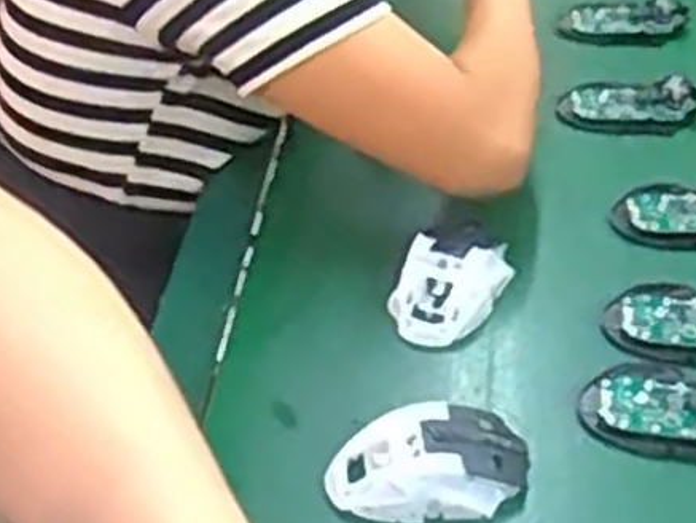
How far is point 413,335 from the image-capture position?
78.8cm

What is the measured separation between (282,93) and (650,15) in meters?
0.427

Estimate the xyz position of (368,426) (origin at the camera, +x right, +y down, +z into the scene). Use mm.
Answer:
(12, 98, 696)

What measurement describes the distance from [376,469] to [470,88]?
0.950ft

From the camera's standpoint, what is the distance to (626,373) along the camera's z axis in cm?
74.6

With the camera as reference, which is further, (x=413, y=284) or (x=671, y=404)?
(x=413, y=284)

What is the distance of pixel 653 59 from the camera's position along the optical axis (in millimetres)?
1043

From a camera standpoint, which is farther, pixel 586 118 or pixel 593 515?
pixel 586 118

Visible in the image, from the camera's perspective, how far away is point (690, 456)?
701mm

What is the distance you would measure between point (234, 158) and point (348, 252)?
0.392 feet

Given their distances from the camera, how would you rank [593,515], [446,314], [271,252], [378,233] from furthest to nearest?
[378,233] > [271,252] > [446,314] > [593,515]

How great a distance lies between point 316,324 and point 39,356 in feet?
1.586

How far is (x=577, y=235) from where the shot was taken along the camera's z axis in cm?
87.9

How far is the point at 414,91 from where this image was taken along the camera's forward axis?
2.715 ft

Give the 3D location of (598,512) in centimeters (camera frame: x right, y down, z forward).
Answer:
(14.5, 14.6, 67.8)

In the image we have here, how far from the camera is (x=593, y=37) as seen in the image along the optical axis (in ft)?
3.540

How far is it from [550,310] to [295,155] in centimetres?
28.5

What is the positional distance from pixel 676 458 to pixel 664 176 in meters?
0.280

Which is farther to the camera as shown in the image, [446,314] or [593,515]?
[446,314]

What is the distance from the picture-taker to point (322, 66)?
83.6 cm

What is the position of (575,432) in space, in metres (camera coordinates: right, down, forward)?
(0.140, 0.105, 0.720)

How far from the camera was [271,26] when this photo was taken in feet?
2.746

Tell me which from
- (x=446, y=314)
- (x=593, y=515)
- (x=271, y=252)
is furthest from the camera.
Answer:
(x=271, y=252)
